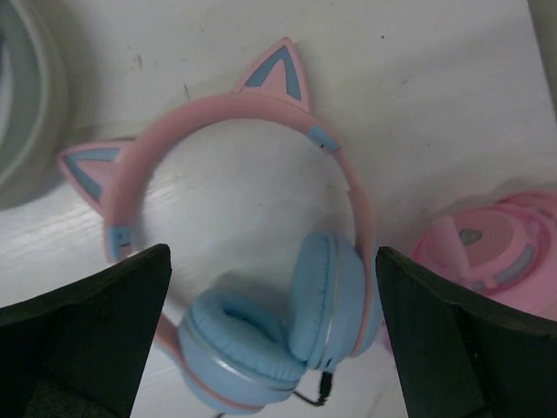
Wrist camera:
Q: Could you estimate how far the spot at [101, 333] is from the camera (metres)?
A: 0.096 metres, roughly.
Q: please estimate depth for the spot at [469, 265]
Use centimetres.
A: 21.2 centimetres or so.
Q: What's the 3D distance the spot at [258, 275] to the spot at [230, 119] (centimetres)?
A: Around 11.9 centimetres.
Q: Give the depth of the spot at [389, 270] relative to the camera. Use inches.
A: It's 5.1 inches away.
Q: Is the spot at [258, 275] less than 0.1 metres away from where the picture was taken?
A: No.
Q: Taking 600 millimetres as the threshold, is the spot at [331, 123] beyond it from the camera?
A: No.
